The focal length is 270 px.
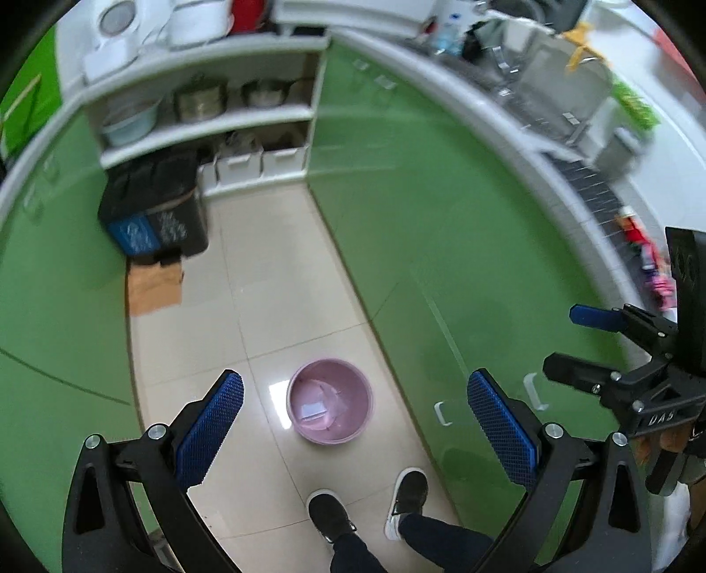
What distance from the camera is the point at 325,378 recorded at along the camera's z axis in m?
0.767

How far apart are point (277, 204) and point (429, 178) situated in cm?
90.8

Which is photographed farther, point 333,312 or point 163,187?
point 333,312

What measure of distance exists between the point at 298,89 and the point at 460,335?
124.0cm

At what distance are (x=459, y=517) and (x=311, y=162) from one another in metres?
1.605

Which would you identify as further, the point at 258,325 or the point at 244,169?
the point at 244,169

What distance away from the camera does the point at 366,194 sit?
2.471 ft

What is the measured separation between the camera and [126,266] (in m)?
0.841

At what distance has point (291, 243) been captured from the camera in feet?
3.681

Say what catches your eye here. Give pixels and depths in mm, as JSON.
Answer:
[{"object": "tiled floor", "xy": [274, 273], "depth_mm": 1042}, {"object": "black dustbin", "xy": [155, 215], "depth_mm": 707}, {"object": "shelves", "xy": [228, 120], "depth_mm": 827}]

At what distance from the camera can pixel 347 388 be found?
28.80 inches

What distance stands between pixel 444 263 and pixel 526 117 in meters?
0.536

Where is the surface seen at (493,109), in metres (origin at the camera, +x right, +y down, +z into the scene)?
(0.232, -0.320, 0.335)

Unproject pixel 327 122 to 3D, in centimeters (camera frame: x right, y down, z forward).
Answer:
(-10.5, -64.2, 83.9)

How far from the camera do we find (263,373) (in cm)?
86.1

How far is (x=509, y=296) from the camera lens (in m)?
0.395

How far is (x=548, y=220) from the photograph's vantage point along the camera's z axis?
28.3cm

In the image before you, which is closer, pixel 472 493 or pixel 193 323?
pixel 472 493
